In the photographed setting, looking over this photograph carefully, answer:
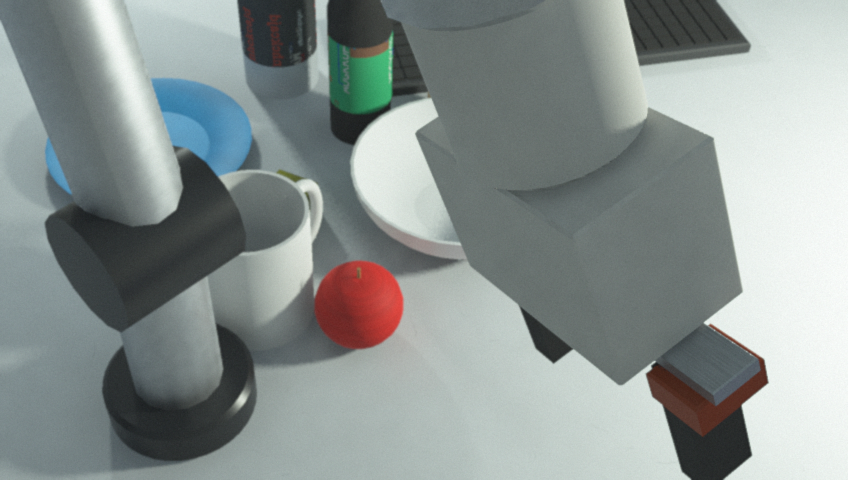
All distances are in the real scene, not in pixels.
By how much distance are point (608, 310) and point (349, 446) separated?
50.7 cm

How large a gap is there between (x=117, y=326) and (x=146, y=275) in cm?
5.1

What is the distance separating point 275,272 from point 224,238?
0.12 meters

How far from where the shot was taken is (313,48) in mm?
1023

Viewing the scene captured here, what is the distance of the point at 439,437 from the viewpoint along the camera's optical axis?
76.8cm

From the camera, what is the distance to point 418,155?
966 millimetres

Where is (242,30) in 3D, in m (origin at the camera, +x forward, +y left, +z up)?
(1.000, 0.178, 0.206)

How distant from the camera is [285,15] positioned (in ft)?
3.18

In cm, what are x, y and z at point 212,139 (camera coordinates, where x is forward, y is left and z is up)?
(98.4, 20.4, 9.7)

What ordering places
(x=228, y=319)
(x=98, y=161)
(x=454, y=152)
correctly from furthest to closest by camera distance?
1. (x=228, y=319)
2. (x=98, y=161)
3. (x=454, y=152)

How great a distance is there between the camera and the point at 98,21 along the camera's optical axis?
1.770ft

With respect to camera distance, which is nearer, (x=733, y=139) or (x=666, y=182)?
(x=666, y=182)

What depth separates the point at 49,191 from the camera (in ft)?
3.06

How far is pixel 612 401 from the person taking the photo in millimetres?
797

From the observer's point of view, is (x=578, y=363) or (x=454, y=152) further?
(x=578, y=363)

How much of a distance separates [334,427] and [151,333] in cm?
17.0

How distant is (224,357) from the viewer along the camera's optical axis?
2.519 ft
